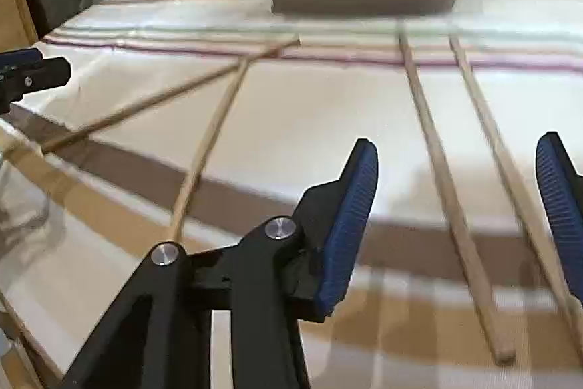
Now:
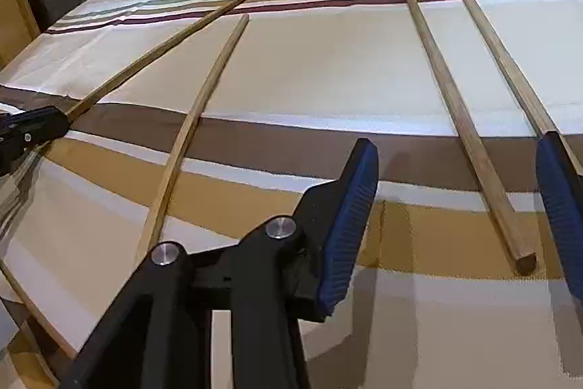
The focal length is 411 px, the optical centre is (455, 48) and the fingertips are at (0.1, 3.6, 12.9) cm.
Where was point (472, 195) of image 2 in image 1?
[458, 286]
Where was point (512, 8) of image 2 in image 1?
[510, 87]
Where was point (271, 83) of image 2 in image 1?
[270, 145]
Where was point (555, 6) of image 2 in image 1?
[553, 86]
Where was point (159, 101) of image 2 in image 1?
[159, 152]
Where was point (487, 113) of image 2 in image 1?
[478, 208]
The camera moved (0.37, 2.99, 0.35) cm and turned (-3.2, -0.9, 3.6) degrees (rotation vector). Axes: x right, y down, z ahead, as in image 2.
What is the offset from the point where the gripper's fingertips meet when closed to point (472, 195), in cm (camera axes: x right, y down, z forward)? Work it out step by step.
Match in image 1: (458, 286)
Lens distortion: too large to triangulate
Depth ≈ 13.3 cm
Right of the camera ≈ 0.6 cm
Down from the camera ≈ 5.0 cm
Offset = (right, down, depth) − fingertips = (0.6, 5.0, 13.3) − (0.1, 3.6, 12.9) = (0.5, 1.4, 0.4) cm
Between the fingers? maybe
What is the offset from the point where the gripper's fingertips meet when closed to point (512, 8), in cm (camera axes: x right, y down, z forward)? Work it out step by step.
Match in image 1: (510, 87)
Lens distortion: small
With the camera's turn undone = (510, 87) rotated by (3.2, 0.9, -3.6) degrees = (518, 60)
Parallax in y = 60 − 8 = 52 px
Pixels from centre = 60 − 48 = 12 px
Depth = (focal length × move down − pixels from centre × move ahead) ÷ parallax = (411 × 2.99 − 12 × 0.35) ÷ 52 = (1228.89 − 4.2) ÷ 52 = 1224.69 ÷ 52 = 23.6 cm
Right of the camera = (x − centre x) × depth ÷ focal length = (512 − 455) × 23.6 ÷ 411 = 3.3 cm
Down from the camera = (y − centre y) × depth ÷ focal length = (8 − 48) × 23.6 ÷ 411 = -2.3 cm
Offset = (right, down, depth) − fingertips = (3.3, -2.3, 23.6) − (0.1, 3.6, 12.9) = (3.2, -5.9, 10.7) cm
Between the fingers? no
